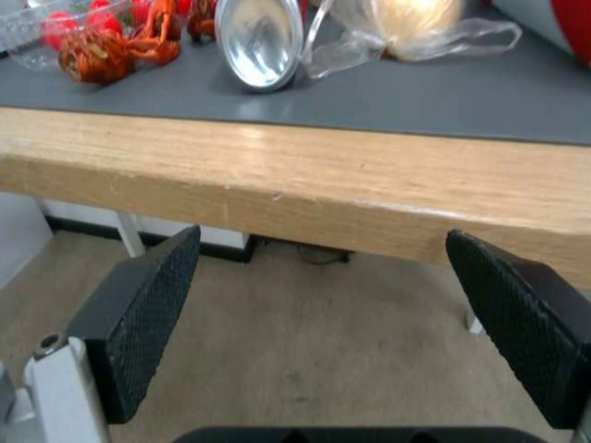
**Looking at this photo, what's the depth of point [33, 138]?**
19.2 centimeters

**Using depth, how far is point [458, 112] from the can near [262, 39]?**
13.2 centimeters

